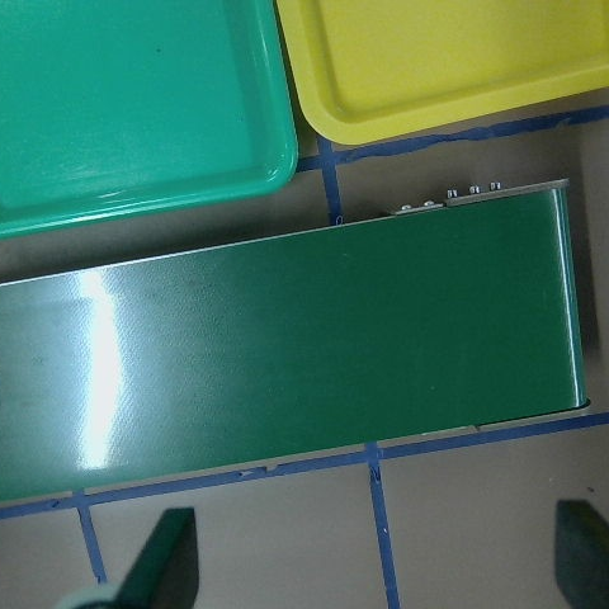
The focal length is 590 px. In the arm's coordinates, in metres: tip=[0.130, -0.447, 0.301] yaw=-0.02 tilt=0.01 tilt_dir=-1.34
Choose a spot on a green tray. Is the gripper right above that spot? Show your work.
Green tray: at (88, 111)
Spot straight below the gripper: (347, 350)
Offset right in the image ≈ -0.183 m
Offset up in the image ≈ 0.171 m
Image right, in the arm's axes = (cos(yaw), sin(yaw)) = (cos(-0.02), sin(-0.02)) = (1.000, -0.020)
Image up, in the arm's axes = (-sin(yaw), cos(yaw)) = (0.020, 1.000)
Move = offset right * image right + offset up * image up = -0.183 * (1.000, -0.020) + 0.171 * (0.020, 1.000) = (-0.180, 0.175) m
Goal = tip + move = (0.130, -0.447) + (-0.180, 0.175) = (-0.050, -0.272) m
Distance to move = sqrt((-0.180)^2 + 0.175^2) = 0.251 m
Lined up (within 0.02 m)? 0.251 >= 0.02, so no
